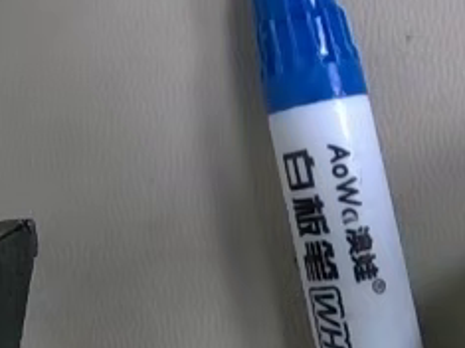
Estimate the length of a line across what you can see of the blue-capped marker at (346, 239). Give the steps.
Real size ≈ 1.3 cm
Edge pixels: (297, 249), (396, 229)
Apparent size = √((396 − 297)² + (249 − 229)²) = 101 px
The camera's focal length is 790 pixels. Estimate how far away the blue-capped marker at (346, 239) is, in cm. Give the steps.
Depth = focal length × real size / apparent size = 790 × 1.3 / 101 = 10.2 cm
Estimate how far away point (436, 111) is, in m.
0.109
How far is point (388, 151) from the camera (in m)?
0.109
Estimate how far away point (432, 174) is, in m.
0.109
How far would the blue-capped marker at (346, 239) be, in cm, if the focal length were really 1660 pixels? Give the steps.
Depth = focal length × real size / apparent size = 1660 × 1.3 / 101 = 21.4 cm
